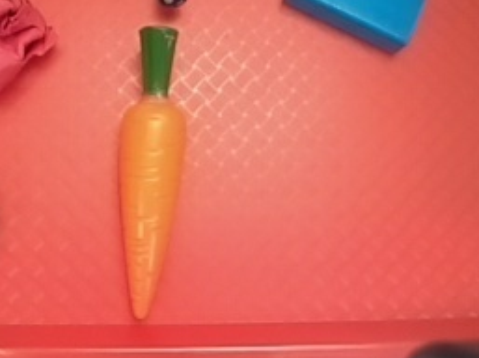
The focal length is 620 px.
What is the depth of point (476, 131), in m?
0.282
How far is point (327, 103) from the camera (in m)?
0.282
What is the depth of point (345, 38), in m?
0.284
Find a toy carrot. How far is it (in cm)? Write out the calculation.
Position in the image: (150, 129)
Endpoints: (152, 27), (152, 297)
Apparent size = 297 - 27 = 270 px
True size ≈ 11.7 cm
Depth = focal length × true size / apparent size = 620 × 11.7 / 270 = 26.9 cm
